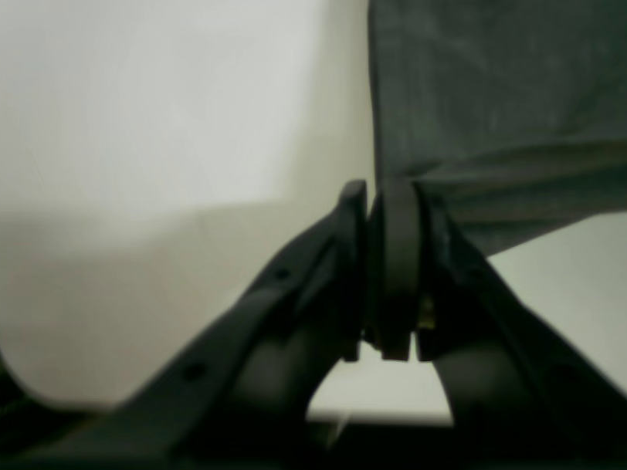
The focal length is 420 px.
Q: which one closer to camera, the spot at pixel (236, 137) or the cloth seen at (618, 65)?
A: the cloth seen at (618, 65)
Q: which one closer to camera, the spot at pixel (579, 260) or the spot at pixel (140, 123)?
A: the spot at pixel (579, 260)
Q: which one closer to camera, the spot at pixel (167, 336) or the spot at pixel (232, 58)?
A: the spot at pixel (232, 58)
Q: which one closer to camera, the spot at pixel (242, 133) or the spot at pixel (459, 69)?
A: the spot at pixel (459, 69)
